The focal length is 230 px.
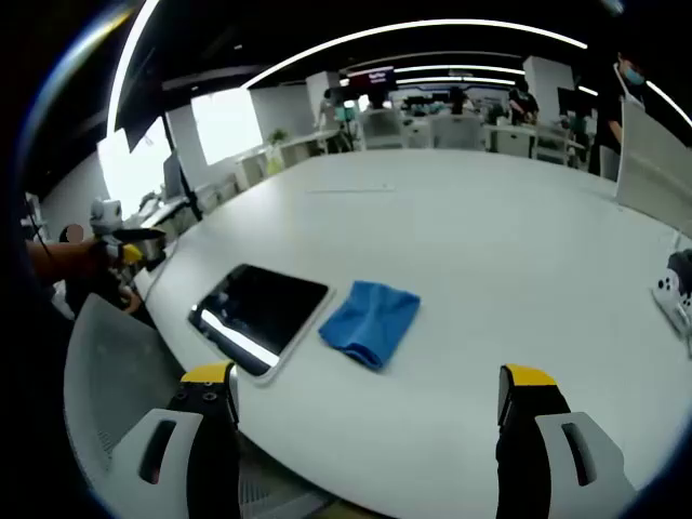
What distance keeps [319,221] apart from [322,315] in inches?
10.97

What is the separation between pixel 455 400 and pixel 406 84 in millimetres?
5886

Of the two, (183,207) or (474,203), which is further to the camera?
(183,207)

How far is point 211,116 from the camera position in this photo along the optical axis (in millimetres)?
3696

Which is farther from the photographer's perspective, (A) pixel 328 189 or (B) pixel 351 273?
(A) pixel 328 189

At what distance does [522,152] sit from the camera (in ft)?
6.362

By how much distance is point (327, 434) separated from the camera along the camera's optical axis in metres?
0.156

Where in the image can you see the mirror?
[261, 310]

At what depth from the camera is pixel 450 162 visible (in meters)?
0.739

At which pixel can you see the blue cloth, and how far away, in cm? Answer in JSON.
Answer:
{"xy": [371, 320], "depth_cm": 23.1}

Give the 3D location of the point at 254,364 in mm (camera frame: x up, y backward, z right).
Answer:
(-113, -221, -115)

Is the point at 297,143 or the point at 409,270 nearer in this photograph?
the point at 409,270

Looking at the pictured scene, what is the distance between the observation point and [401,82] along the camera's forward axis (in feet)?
13.239

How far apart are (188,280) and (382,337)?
45.1 centimetres

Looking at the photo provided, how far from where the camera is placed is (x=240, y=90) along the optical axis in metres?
4.027

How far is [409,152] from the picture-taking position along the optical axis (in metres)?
0.942

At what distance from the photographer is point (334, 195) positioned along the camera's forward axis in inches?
24.47

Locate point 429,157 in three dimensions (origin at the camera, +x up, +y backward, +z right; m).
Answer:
(0.442, -0.835, 0.302)

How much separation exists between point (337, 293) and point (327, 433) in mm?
177
